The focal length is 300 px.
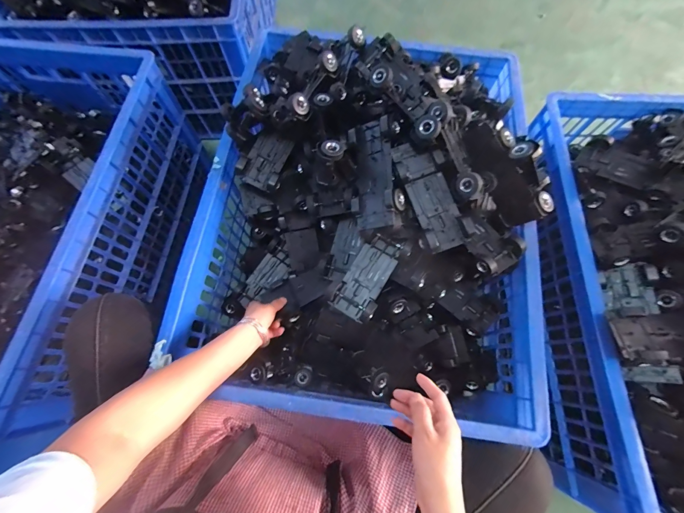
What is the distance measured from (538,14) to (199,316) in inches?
69.35

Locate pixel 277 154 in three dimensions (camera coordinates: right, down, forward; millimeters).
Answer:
(-130, -205, 604)

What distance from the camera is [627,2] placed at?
128.2 centimetres

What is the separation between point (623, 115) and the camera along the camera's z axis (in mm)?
688

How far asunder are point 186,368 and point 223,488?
0.169 metres

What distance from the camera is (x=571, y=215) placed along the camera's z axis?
0.572m

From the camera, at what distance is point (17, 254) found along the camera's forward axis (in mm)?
762

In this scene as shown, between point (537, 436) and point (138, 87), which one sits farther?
point (138, 87)

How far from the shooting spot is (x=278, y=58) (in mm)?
701

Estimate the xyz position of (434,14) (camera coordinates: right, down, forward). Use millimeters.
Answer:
(405, -1057, 1315)

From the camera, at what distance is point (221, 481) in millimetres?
415

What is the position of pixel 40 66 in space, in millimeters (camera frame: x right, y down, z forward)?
(-741, -469, 740)

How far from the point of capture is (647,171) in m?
0.601

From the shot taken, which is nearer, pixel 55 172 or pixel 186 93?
pixel 55 172

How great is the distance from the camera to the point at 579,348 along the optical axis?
57.1 cm

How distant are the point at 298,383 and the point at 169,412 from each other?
282 mm

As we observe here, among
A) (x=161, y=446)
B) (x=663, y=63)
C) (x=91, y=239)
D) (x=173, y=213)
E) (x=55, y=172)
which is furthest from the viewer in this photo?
(x=663, y=63)

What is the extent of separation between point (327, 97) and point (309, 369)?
0.549m

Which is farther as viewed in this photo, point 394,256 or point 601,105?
point 601,105

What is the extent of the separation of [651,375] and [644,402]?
0.045m

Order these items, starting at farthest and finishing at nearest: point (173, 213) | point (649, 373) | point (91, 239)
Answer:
point (173, 213) > point (91, 239) > point (649, 373)

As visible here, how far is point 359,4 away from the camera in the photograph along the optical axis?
1304mm

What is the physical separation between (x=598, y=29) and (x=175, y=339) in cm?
187.8
